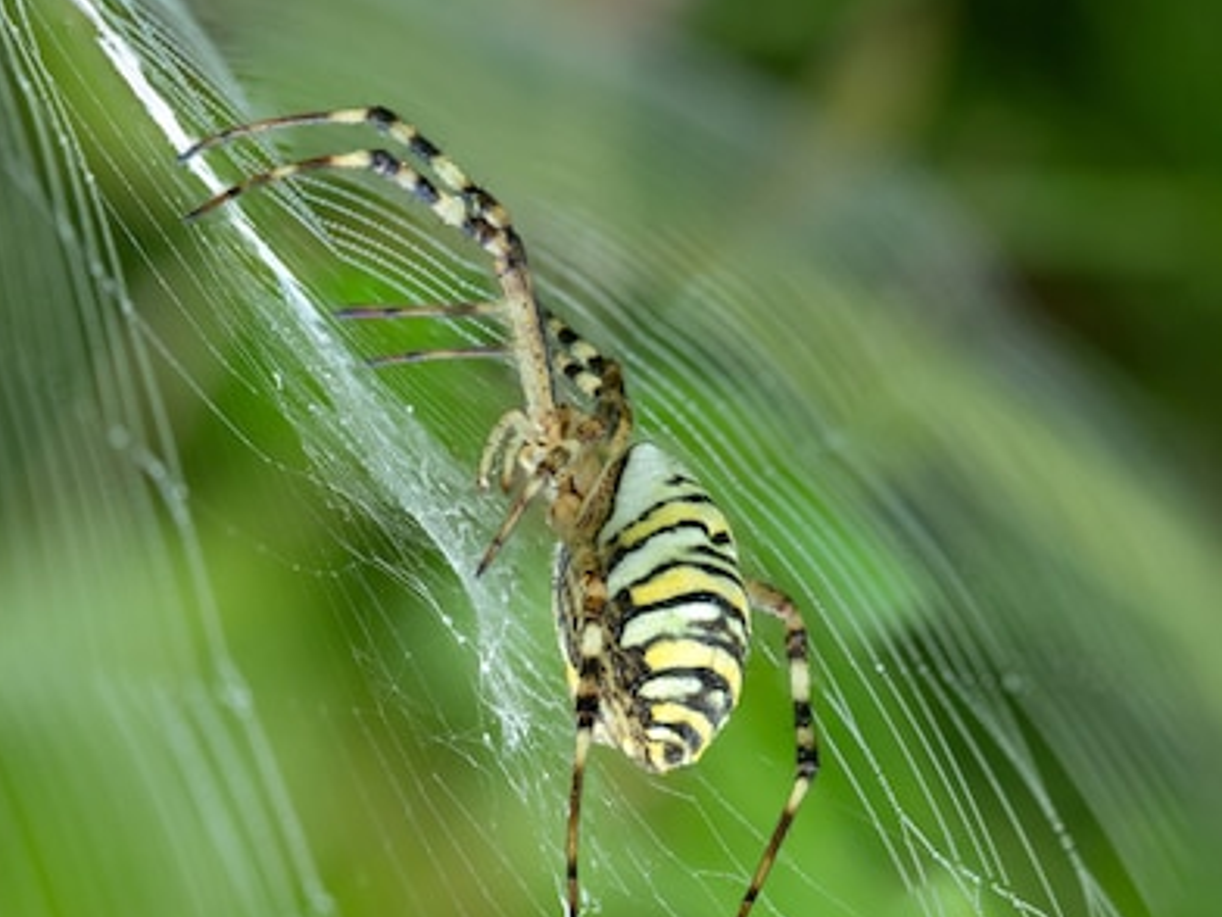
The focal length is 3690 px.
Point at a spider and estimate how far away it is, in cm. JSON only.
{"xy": [596, 506], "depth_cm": 14.8}
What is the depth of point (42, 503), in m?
0.217
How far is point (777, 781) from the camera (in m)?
0.138
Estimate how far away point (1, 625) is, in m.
0.218
